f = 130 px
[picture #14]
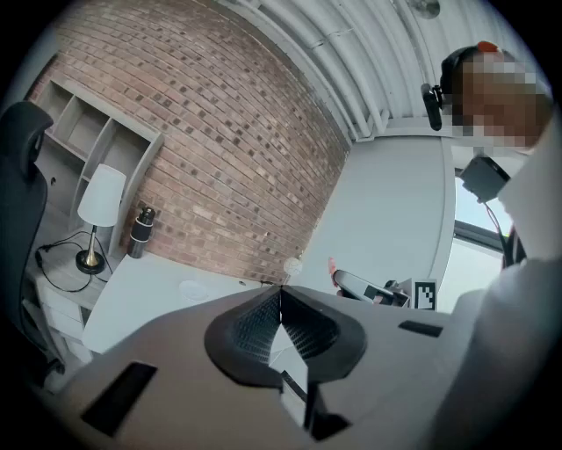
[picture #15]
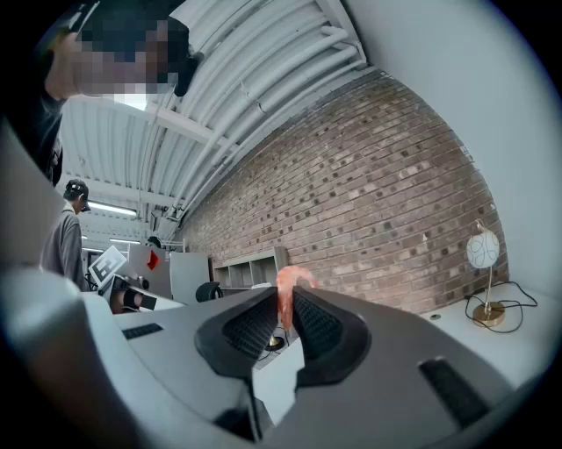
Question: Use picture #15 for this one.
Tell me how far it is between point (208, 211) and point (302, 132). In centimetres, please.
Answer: About 183.9 centimeters apart.

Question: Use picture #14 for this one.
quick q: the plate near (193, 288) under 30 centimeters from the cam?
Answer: no

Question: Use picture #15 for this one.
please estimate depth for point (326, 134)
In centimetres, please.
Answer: That's 90.6 centimeters.

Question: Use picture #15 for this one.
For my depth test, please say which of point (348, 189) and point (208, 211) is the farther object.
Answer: Point (208, 211), I'd say.

